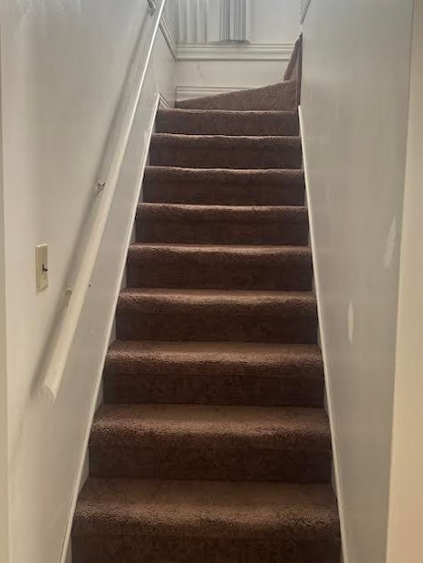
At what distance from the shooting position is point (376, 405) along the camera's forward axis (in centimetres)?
123

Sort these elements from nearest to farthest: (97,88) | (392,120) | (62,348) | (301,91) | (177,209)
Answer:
(392,120), (62,348), (97,88), (177,209), (301,91)

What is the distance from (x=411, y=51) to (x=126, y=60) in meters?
1.60

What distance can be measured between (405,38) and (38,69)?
2.74 feet

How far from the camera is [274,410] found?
79.7 inches

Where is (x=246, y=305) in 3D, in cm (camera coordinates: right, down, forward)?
(15, 10, 221)

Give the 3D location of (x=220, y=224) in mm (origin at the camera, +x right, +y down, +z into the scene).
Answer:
(46, -286, 2639)

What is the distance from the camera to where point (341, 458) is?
1.70 meters

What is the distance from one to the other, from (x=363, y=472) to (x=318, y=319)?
35.3 inches

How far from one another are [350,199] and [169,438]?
3.32 ft

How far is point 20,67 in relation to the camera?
1.15 m

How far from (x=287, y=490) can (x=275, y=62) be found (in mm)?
3459

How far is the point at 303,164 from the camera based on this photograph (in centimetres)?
280

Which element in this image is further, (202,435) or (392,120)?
(202,435)

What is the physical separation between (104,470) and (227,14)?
3647 mm

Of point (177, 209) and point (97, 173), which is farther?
point (177, 209)

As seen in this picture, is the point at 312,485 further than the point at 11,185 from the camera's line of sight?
Yes

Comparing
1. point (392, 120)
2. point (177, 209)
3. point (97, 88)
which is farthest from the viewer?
point (177, 209)

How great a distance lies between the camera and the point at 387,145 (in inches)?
45.0

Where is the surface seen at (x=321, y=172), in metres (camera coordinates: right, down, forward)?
(0.47, -0.47, 2.23)

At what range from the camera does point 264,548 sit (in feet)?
5.47

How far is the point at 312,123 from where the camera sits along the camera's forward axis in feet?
8.39

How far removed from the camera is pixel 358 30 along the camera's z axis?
1476mm
